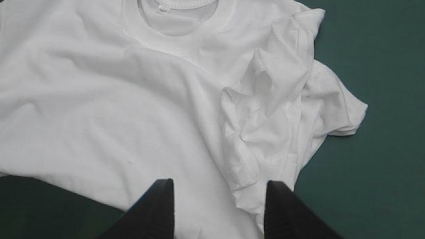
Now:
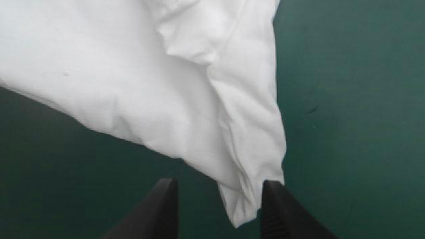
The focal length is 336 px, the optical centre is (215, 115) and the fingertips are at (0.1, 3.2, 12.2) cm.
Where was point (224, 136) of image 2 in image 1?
out of view
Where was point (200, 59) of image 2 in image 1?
[253, 211]
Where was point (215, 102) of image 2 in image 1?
[259, 237]
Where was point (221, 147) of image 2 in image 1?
out of view
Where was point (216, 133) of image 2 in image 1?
out of view
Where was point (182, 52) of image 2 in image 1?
[244, 206]
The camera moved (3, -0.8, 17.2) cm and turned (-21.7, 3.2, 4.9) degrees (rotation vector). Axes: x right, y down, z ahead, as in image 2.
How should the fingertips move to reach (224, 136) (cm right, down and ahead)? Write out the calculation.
In image 1: out of view, so can't triangulate
Depth ≈ 19.8 cm
Right of the camera = (x − centre x) × depth / focal length = (224 − 215) × 19.8 / 336 = 0.5 cm
Down from the camera = (y − centre y) × depth / focal length = (136 − 115) × 19.8 / 336 = 1.2 cm
From the fingertips = (right, down, depth) − fingertips = (0.5, 1.2, 19.8) − (0.1, 3.2, 12.2) = (0.4, -2.0, 7.6) cm
Between the fingers? no
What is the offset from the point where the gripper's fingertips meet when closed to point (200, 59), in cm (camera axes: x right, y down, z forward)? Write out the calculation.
In image 1: (253, 211)
Lens distortion: small
Corrected for the turn = (253, 211) rotated by (21.7, -3.2, -4.9) degrees = (235, 78)
Disparity in x = 235 − 200 = 35 px
Pixels from centre = 235 − 215 = 20 px
Depth = (focal length × move right − pixels from centre × move ahead) / disparity = (336 × 3 − 20 × 17.2) / 35 = (1008 − 344) / 35 = 664 / 35 = 19.0 cm
Right of the camera = (x − centre x) × depth / focal length = (200 − 215) × 19.0 / 336 = -0.8 cm
Down from the camera = (y − centre y) × depth / focal length = (59 − 115) × 19.0 / 336 = -3.2 cm
From the fingertips = (right, down, depth) − fingertips = (-0.8, -3.2, 19.0) − (0.1, 3.2, 12.2) = (-0.9, -6.4, 6.8) cm
Between the fingers? no
